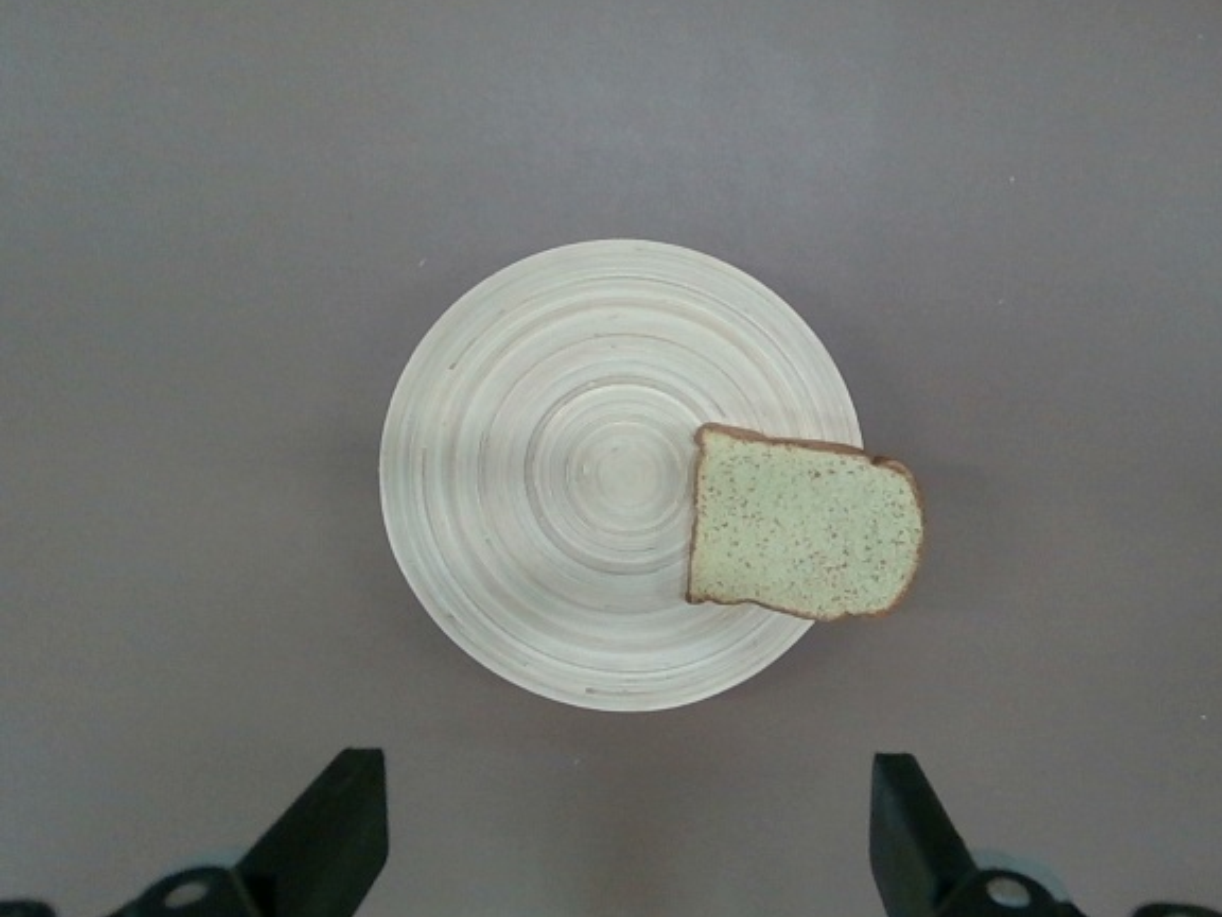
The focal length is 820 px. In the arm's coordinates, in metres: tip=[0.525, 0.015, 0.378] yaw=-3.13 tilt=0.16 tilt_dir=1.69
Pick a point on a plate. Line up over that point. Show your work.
Plate: at (552, 472)
Where the gripper would land: (658, 412)
Offset right in the image ~ -0.069 m
Offset up in the image ~ -0.037 m
Image right, in the arm's axes = (cos(yaw), sin(yaw)) = (cos(-3.13), sin(-3.13)) = (-1.000, -0.012)
Image up, in the arm's axes = (-sin(yaw), cos(yaw)) = (0.012, -1.000)
Move = offset right * image right + offset up * image up = -0.069 * (-1.000, -0.012) + (-0.037) * (0.012, -1.000) = (0.069, 0.038) m
New position = tip + move = (0.525, 0.015) + (0.069, 0.038) = (0.594, 0.053) m
Length of the move = sqrt(0.069**2 + 0.038**2) = 0.079 m
Lined up to begin with (within 0.02 m)? 0.079 >= 0.02, so no
